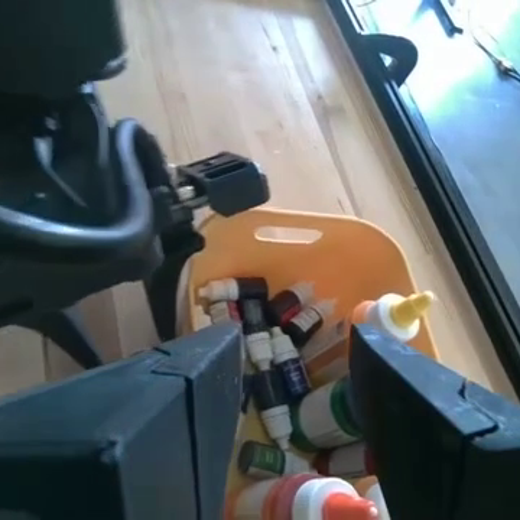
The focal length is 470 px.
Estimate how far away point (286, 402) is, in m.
0.282
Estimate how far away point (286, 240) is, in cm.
30.0
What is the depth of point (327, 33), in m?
0.551
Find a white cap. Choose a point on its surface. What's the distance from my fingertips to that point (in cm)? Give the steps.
Where the fingertips would meet: at (301, 341), depth ≈ 10.9 cm
White cap: at (275, 416), depth ≈ 27.7 cm
Forward = object depth − fingertip depth = 27.7 − 10.9 = 16.8 cm
Right of the fingertips ≈ 0.1 cm
Down from the fingertips ≈ 7.3 cm
Total distance = √(forward² + right² + down²) = √(16.8² + 0.1² + 7.3²) = 18.3 cm
